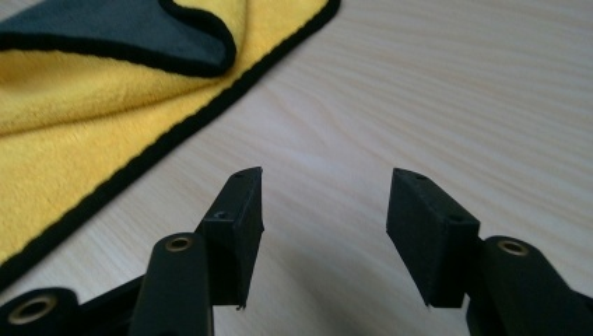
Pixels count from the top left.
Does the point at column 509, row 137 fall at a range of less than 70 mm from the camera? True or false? false
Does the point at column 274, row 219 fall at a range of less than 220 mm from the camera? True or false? true
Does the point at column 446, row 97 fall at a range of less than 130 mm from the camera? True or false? false
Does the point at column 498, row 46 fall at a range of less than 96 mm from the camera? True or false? false
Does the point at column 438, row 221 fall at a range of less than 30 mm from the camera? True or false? false
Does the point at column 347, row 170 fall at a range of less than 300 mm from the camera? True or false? true
